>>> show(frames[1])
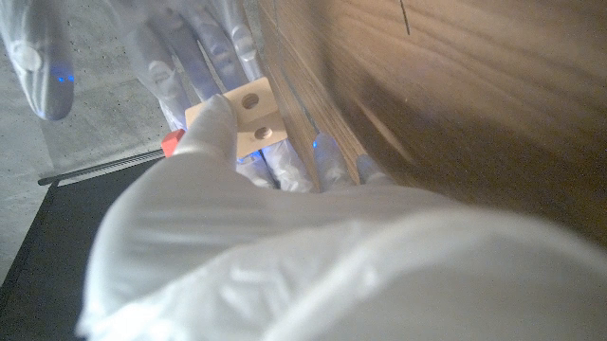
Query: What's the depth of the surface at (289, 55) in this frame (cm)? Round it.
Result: 42
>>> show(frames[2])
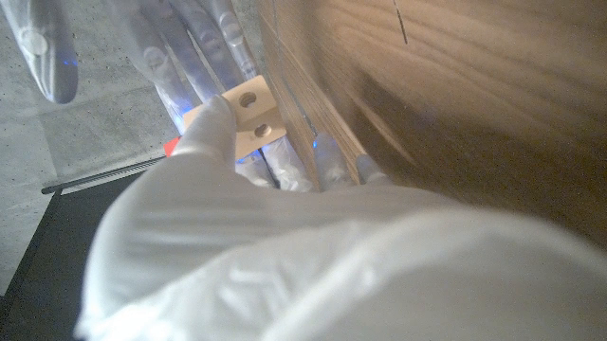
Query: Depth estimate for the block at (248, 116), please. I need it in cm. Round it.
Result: 13
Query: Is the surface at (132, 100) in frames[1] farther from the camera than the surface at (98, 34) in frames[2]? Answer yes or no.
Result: Yes.
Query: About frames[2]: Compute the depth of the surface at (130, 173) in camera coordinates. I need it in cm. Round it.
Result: 79
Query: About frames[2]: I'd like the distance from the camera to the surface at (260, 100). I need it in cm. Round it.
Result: 13
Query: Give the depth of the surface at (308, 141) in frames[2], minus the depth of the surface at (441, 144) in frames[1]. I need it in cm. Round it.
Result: 32
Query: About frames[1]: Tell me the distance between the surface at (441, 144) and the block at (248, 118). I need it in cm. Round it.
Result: 12
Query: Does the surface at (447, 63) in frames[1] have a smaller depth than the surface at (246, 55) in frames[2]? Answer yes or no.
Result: Yes.
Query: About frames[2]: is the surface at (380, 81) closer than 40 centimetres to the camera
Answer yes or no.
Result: Yes.
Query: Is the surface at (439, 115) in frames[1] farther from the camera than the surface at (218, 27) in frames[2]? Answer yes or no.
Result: No.
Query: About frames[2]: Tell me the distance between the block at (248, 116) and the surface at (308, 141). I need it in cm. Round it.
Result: 33
